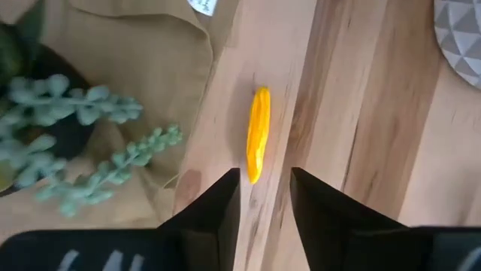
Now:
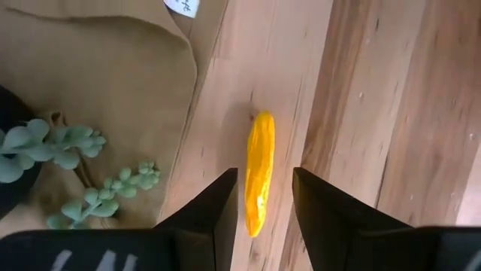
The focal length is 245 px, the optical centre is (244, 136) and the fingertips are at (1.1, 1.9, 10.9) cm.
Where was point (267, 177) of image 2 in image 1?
[264, 135]
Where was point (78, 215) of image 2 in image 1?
[122, 163]
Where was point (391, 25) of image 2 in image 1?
[359, 23]
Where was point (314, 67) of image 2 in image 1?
[301, 55]
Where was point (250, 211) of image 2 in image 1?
[250, 162]
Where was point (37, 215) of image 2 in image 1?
[90, 165]
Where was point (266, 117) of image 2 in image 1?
[263, 90]
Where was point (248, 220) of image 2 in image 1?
[248, 170]
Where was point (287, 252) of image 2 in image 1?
[279, 199]
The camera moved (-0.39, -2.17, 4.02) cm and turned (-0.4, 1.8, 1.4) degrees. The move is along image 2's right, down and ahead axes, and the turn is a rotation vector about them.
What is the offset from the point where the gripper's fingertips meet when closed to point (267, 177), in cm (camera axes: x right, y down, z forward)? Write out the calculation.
In image 1: (264, 135)
Lens distortion: small
Without the rotation = (264, 135) rotated by (0.4, -1.8, -1.4) degrees = (256, 133)
Disparity in y = 133 - 177 = -44 px
Pixels from centre = 133 - 136 = -3 px
Depth = (focal length × move down - pixels from centre × move ahead) / disparity = (245 × (-2.17) - (-3) × 4.02) / (-44) = (-531.65 - (-12.06)) / (-44) = -519.59 / (-44) = 11.8 cm
Right of the camera = (x - centre x) × depth / focal length = (267 - 244) × 11.8 / 245 = 1.1 cm
Down from the camera = (y - centre y) × depth / focal length = (177 - 136) × 11.8 / 245 = 2.0 cm
From the fingertips = (right, down, depth) - fingertips = (1.1, 2.0, 11.8) - (1.1, 1.9, 10.9) = (0.0, 0.1, 0.9) cm
Would closing now pinch that exact spot? maybe
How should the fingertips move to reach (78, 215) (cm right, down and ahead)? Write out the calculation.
In image 1: (122, 163)
Lens distortion: small
Without the rotation = (122, 163) rotated by (0.4, -1.8, -1.4) degrees = (113, 165)
Disparity in y = 165 - 215 = -50 px
Pixels from centre = 165 - 136 = 29 px
Depth = (focal length × move down - pixels from centre × move ahead) / disparity = (245 × (-2.17) - 29 × 4.02) / (-50) = (-531.65 - 116.58) / (-50) = -648.23 / (-50) = 13.0 cm
Right of the camera ≈ -9.0 cm
Down from the camera ≈ 4.3 cm
From the fingertips = (right, down, depth) - fingertips = (-9.0, 4.3, 13.0) - (1.1, 1.9, 10.9) = (-10.1, 2.4, 2.1) cm
Would closing now pinch that exact spot? no
